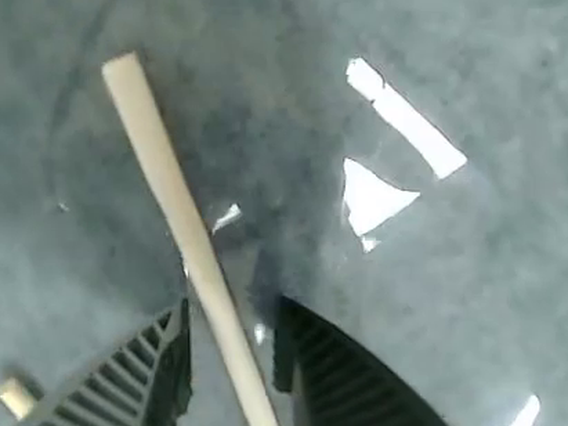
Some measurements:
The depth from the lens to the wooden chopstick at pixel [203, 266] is 4.6 inches.
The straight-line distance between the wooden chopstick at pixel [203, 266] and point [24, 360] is 1.7 inches.
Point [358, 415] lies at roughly 3.7 inches from the camera.
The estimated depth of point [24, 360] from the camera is 4.9 inches.
